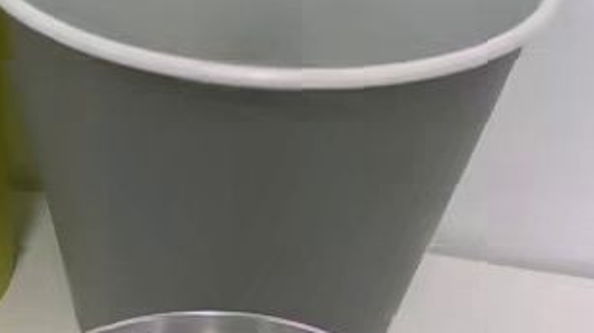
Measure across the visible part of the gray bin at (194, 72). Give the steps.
Physical size: about 15.4 cm
Edges: (14, 72), (493, 108)
Size in the image = sqrt((493 - 14)^2 + (108 - 72)^2) = 480 px
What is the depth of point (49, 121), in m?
0.25
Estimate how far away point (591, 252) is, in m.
0.47
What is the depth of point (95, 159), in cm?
24.5
